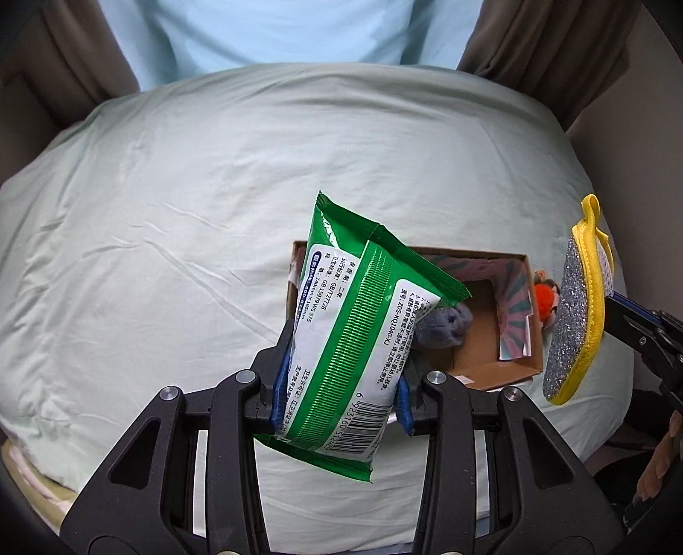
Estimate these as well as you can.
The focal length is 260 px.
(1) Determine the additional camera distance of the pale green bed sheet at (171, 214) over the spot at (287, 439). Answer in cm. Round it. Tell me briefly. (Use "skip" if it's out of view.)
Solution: Just about 32 centimetres.
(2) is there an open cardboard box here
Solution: yes
